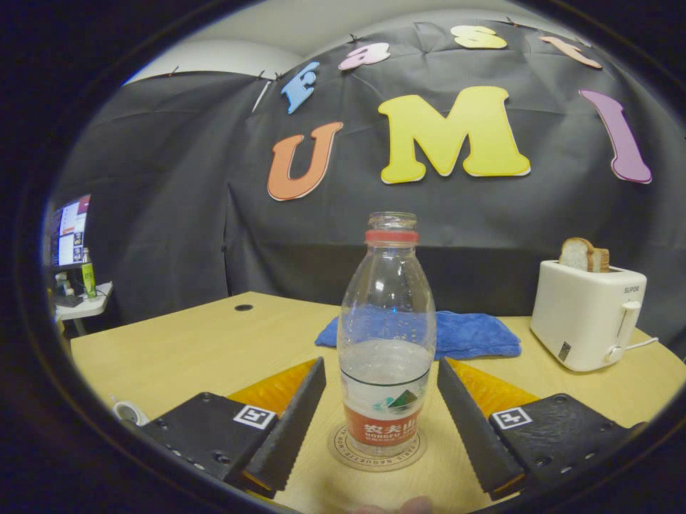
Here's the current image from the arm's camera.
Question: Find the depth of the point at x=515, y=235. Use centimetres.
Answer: around 40.2 cm

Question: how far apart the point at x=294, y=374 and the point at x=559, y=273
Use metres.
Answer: around 0.402 m

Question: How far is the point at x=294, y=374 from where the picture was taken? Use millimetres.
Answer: around 114 mm

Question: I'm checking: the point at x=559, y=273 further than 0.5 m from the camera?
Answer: no

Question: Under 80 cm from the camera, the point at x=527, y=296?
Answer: yes

